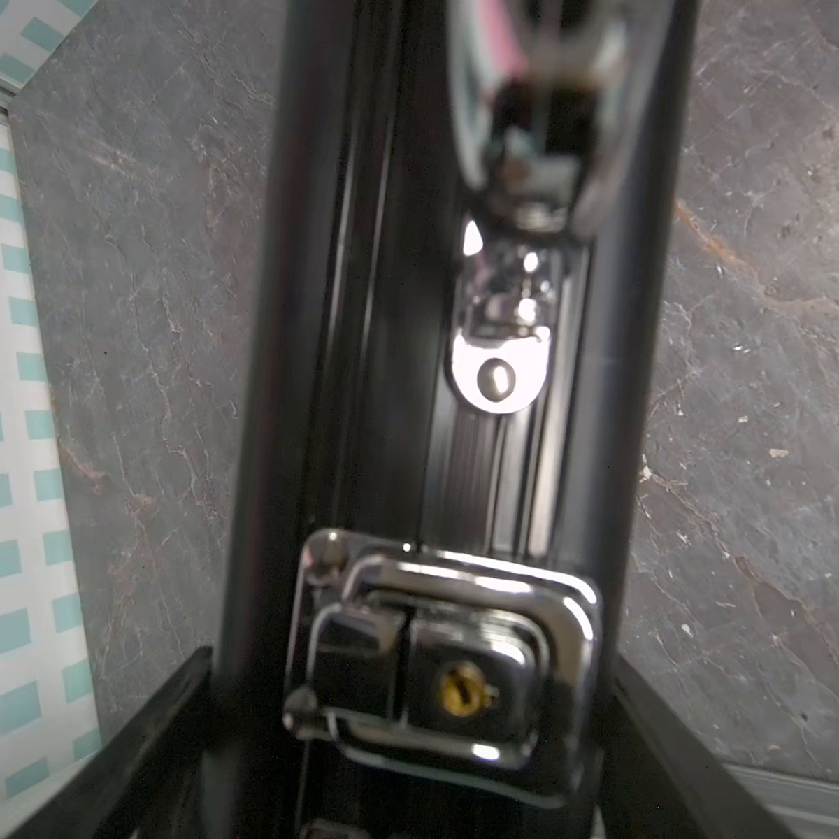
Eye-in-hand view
Quick one: depth of the latch at (440, 654)? Give it in cm. A rough figure will do. Leave out the unit.
6
What lateral and vertical jog brings the TCP onto the line toward the latch at (440, 654)? Give it in cm. A rough figure will do.
right 0, then up 3
